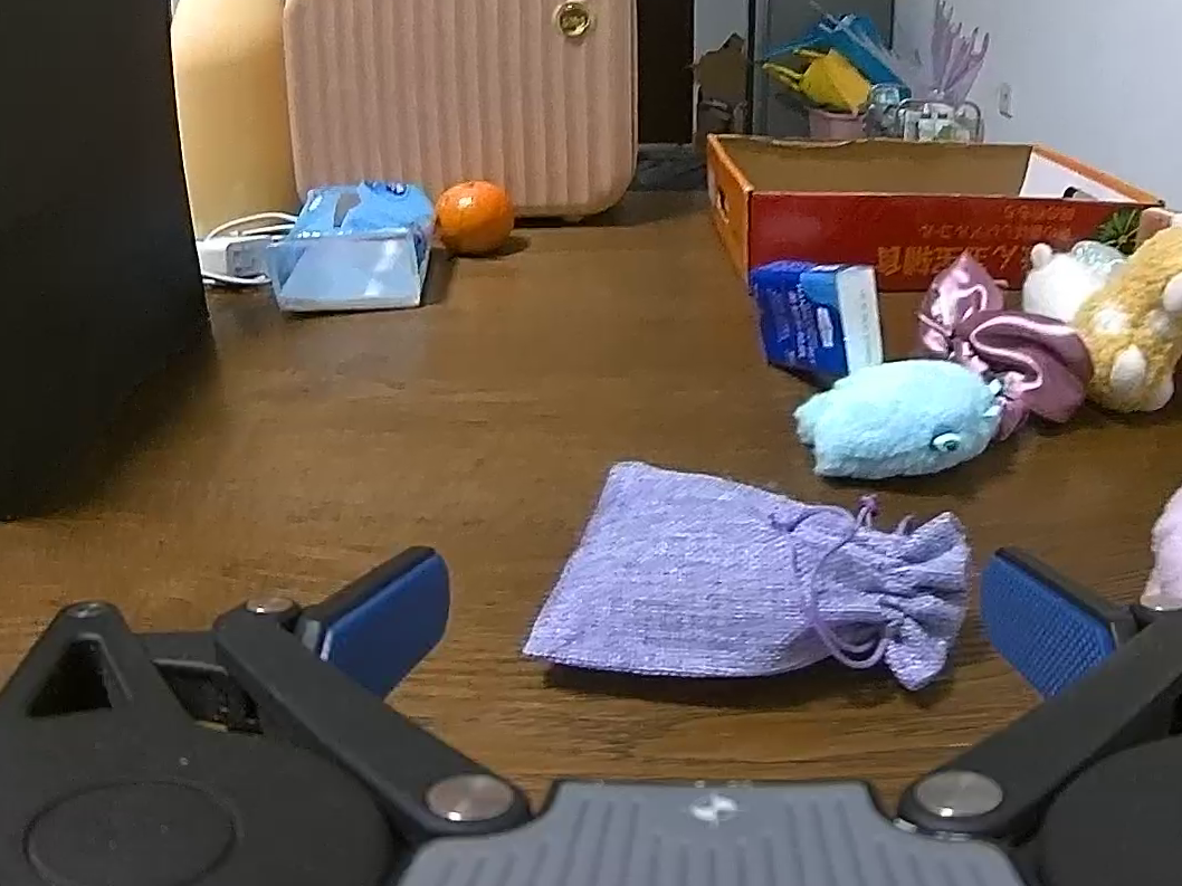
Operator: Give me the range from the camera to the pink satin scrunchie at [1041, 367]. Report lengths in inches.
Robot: 15.2 in
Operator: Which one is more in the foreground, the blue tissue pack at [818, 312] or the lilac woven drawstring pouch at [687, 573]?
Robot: The lilac woven drawstring pouch
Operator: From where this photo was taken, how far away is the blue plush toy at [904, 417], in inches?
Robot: 13.4 in
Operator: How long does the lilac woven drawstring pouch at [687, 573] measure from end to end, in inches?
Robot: 5.0 in
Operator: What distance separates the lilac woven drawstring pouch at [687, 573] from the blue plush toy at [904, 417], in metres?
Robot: 0.134 m
